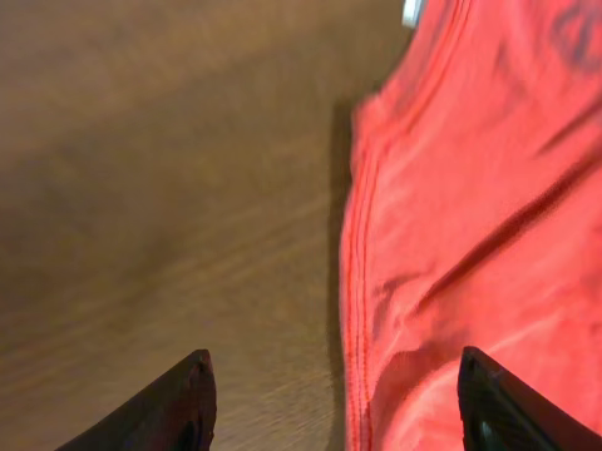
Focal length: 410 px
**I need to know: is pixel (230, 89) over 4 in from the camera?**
yes

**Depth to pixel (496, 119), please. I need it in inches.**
7.7 in

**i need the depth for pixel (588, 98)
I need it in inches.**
7.5 in

